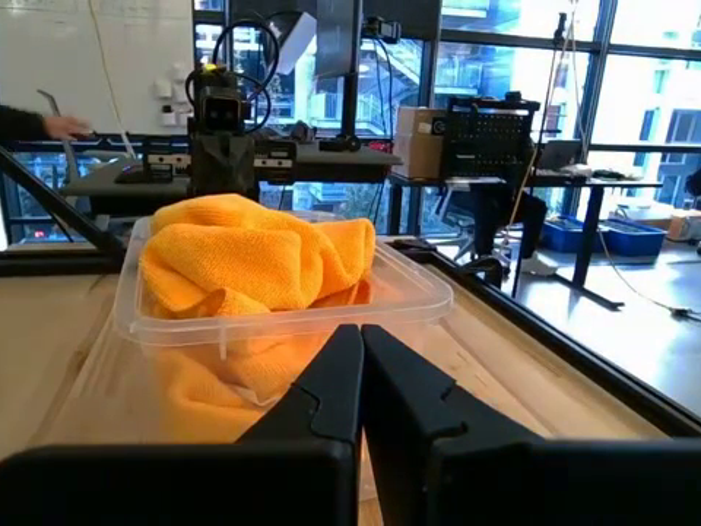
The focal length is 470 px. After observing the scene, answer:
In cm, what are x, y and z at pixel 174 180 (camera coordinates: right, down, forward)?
(-43.1, -20.1, 113.3)

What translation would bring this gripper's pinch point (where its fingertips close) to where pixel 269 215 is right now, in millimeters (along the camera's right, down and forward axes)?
(-58, -50, 203)

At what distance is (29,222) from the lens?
10.402 feet

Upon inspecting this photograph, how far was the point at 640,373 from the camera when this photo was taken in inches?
91.10

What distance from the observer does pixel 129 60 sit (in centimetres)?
293.0

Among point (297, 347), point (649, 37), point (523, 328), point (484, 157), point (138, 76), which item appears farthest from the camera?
point (649, 37)

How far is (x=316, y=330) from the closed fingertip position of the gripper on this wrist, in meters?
0.131

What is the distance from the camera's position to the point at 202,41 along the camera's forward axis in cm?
311.9

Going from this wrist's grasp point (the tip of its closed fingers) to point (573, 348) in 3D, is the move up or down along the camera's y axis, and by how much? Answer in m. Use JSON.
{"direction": "down", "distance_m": 0.073}

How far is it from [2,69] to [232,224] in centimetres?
335.9

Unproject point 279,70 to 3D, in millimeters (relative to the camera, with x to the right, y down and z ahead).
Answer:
(-481, -1296, 3173)

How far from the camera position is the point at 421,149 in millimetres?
2474

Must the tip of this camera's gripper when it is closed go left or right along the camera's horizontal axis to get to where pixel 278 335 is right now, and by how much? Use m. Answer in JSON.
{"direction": "left", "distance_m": 0.039}

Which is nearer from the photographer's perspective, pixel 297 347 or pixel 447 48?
pixel 297 347

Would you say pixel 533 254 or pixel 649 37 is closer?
pixel 533 254

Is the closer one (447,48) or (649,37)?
(447,48)

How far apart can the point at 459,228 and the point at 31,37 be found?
293.5 centimetres

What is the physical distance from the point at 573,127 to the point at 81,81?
4.076 meters

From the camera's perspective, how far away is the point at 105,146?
3.039m

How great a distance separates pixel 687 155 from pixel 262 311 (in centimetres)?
573.6

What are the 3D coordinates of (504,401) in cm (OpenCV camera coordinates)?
(14.2, 12.8, 44.7)

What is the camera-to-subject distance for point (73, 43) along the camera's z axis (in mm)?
2793

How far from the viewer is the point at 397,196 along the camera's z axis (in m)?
2.856

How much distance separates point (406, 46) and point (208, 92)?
358.0 centimetres

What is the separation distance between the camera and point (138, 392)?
0.417 m

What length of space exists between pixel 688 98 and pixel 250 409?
224.72 inches

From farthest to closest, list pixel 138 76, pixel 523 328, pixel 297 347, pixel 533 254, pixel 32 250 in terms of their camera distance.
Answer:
1. pixel 533 254
2. pixel 138 76
3. pixel 32 250
4. pixel 523 328
5. pixel 297 347
